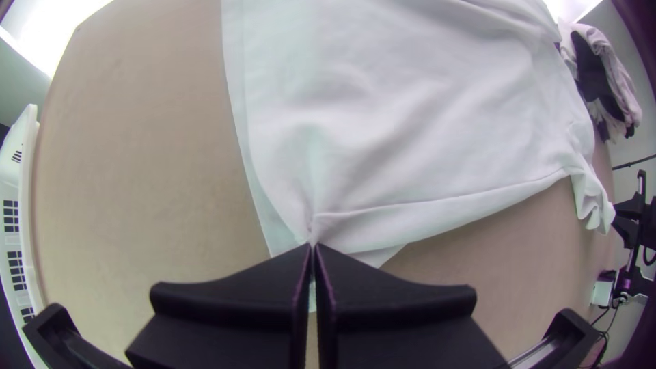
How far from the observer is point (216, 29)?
168mm

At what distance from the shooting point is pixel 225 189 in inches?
5.93

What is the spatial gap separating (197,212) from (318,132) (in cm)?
9.7

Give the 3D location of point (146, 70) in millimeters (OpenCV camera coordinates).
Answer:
(-154, -110, 159)

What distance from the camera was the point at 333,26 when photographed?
0.548ft

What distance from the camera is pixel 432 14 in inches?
6.95

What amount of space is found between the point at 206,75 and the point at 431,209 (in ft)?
0.650

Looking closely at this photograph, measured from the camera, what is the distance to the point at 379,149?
147 millimetres

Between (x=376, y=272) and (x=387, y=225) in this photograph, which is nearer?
(x=376, y=272)

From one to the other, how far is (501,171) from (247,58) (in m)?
0.233

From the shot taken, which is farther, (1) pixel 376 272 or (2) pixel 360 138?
(2) pixel 360 138

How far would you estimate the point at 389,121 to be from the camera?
0.152 metres

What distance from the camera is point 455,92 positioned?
164 millimetres

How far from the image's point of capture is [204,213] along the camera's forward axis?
0.148 meters

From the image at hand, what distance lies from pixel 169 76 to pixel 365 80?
16.3cm

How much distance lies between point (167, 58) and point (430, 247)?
0.898ft

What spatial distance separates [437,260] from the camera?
5.99 inches

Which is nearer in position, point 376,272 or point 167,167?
point 376,272

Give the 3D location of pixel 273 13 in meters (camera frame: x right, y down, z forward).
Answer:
(-0.035, -0.164, 0.173)

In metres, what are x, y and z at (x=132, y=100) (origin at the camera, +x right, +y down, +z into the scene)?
(-0.161, -0.080, 0.155)

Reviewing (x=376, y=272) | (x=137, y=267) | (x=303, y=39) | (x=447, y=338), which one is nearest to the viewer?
(x=447, y=338)

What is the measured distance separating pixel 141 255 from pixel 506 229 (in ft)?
1.008

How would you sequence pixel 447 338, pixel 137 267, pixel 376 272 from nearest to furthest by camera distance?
pixel 447 338
pixel 376 272
pixel 137 267
